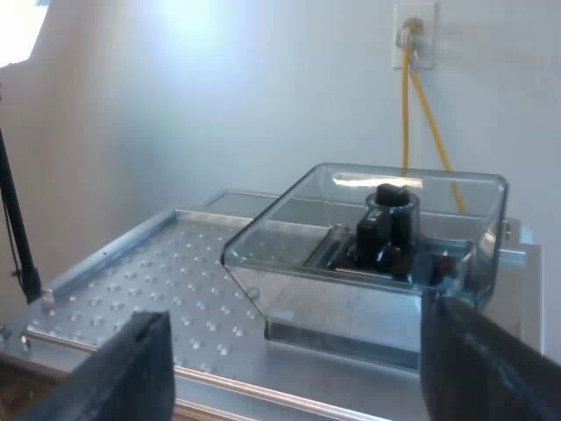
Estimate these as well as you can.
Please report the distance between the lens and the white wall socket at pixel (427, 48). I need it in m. 1.019
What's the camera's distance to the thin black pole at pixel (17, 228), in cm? 114.5
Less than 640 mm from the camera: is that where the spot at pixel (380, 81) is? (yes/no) No.
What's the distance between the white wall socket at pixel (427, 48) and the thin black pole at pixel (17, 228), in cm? 91.1
